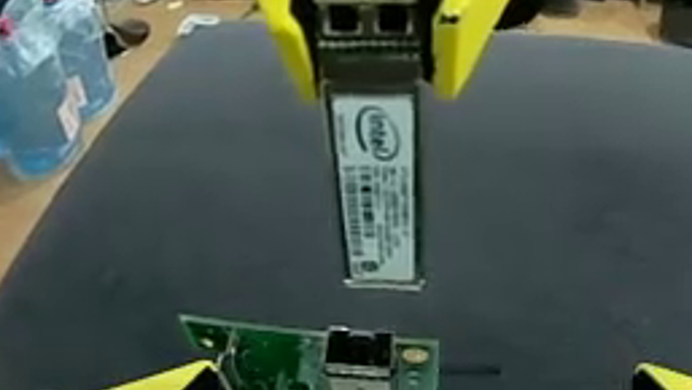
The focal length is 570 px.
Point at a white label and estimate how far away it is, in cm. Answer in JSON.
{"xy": [375, 125], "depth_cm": 10.7}
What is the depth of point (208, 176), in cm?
39.5
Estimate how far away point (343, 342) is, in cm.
12.7
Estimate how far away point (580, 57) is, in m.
0.53
